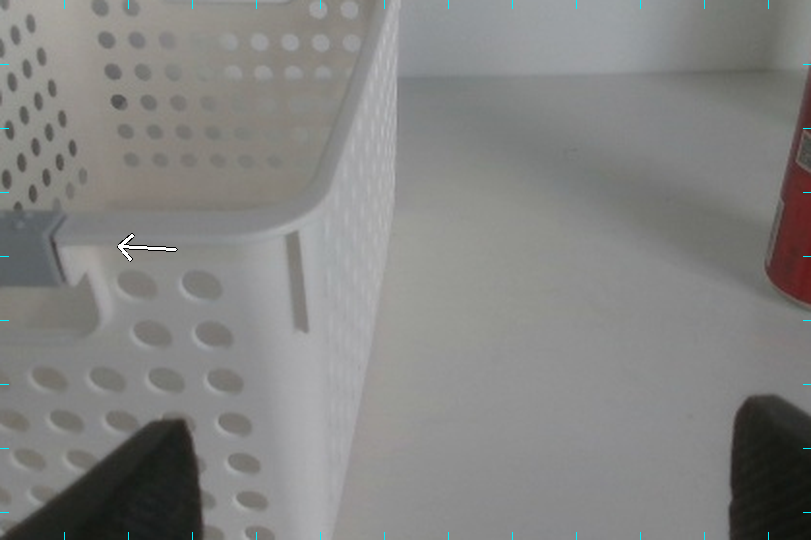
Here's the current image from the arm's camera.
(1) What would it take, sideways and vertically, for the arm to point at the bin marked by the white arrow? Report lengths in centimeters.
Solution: Left 7.2 centimeters, then up 0.6 centimeters
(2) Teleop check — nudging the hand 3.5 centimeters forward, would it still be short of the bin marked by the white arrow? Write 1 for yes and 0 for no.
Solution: 1
